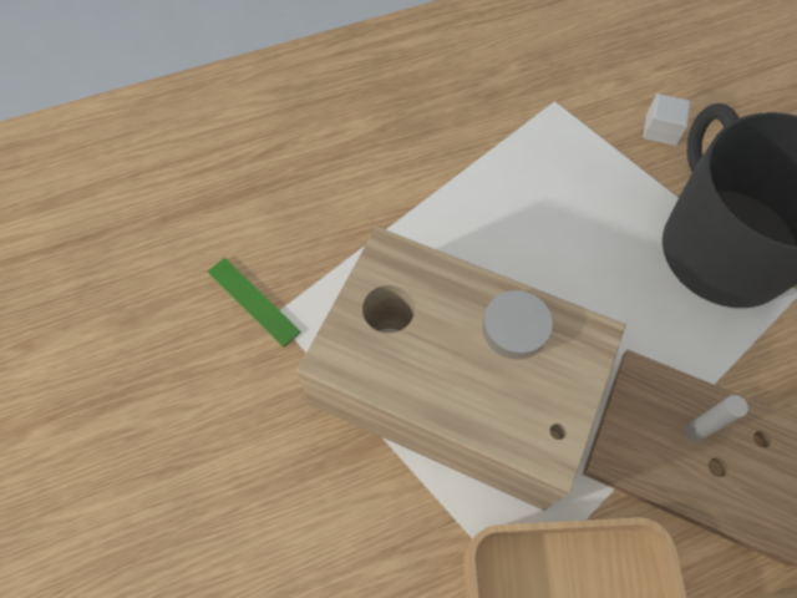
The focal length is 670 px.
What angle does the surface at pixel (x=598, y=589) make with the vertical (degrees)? 90°
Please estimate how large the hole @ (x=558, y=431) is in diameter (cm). 0.8 cm
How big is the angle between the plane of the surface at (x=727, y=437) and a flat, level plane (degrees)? 0°
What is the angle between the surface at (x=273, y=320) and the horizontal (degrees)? 0°
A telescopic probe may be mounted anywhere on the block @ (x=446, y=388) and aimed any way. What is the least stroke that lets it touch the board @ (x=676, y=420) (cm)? 1.3 cm
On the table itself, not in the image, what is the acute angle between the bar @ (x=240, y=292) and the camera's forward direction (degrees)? 46°
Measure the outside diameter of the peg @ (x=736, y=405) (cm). 1.1 cm
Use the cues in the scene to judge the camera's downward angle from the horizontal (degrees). 64°
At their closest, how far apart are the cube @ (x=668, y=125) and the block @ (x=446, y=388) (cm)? 18.1 cm
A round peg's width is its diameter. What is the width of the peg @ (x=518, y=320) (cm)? 3.5 cm
